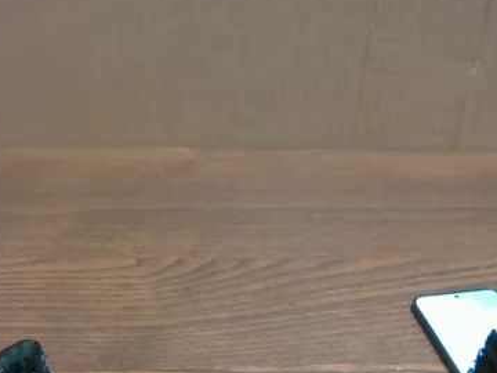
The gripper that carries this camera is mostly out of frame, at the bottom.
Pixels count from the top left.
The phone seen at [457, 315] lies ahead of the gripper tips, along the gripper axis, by 0.198 m.
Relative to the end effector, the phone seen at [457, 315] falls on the right.
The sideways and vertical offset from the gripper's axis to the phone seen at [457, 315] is 0.145 m to the right and 0.151 m down.
